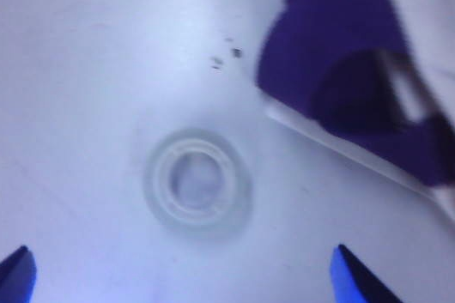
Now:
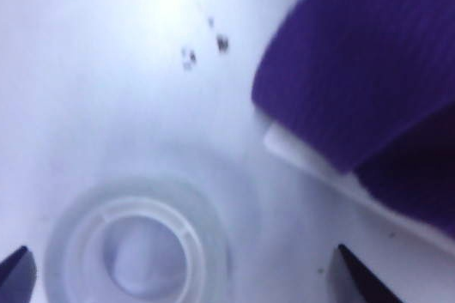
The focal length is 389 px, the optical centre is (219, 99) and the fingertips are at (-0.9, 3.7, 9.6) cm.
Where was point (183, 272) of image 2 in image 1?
[221, 184]
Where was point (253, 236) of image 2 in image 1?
[260, 165]
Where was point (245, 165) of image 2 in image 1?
[253, 124]
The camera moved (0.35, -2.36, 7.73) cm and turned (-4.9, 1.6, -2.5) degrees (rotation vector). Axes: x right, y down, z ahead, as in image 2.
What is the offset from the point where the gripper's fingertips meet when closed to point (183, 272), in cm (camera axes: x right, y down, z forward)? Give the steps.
In image 1: (221, 184)
Lens distortion: small
With the camera's turn undone = (221, 184) rotated by (4.9, -1.6, 2.5) degrees = (207, 150)
Parallax in y = 150 - 272 = -122 px
Pixels from centre = 150 - 99 = 51 px
Depth = (focal length * move down - pixels from centre * move ahead) / parallax = (389 * (-2.36) - 51 * 7.73) / (-122) = (-918.04 - 394.23) / (-122) = -1312.27 / (-122) = 10.8 cm
Right of the camera = (x - centre x) * depth / focal length = (183 - 219) * 10.8 / 389 = -1.0 cm
Down from the camera = (y - centre y) * depth / focal length = (272 - 99) * 10.8 / 389 = 4.8 cm
From the fingertips = (right, down, depth) - fingertips = (-1.0, 4.8, 10.8) - (-0.9, 3.7, 9.6) = (-0.1, 1.1, 1.2) cm
Is that point where the fingertips would close? maybe
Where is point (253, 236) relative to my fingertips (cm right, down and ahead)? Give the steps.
In image 1: (260, 165)
Lens distortion: small
With the camera's turn undone = (260, 165) rotated by (4.9, -1.6, 2.5) degrees = (247, 133)
Parallax in y = 133 - 236 = -103 px
Pixels from centre = 133 - 99 = 34 px
Depth = (focal length * move down - pixels from centre * move ahead) / parallax = (389 * (-2.36) - 34 * 7.73) / (-103) = (-918.04 - 262.82) / (-103) = -1180.86 / (-103) = 11.5 cm
Right of the camera = (x - centre x) * depth / focal length = (253 - 219) * 11.5 / 389 = 1.0 cm
Down from the camera = (y - centre y) * depth / focal length = (236 - 99) * 11.5 / 389 = 4.1 cm
From the fingertips = (right, down, depth) - fingertips = (1.0, 4.1, 11.5) - (-0.9, 3.7, 9.6) = (1.9, 0.4, 1.9) cm
Is that point where the fingertips would close? no
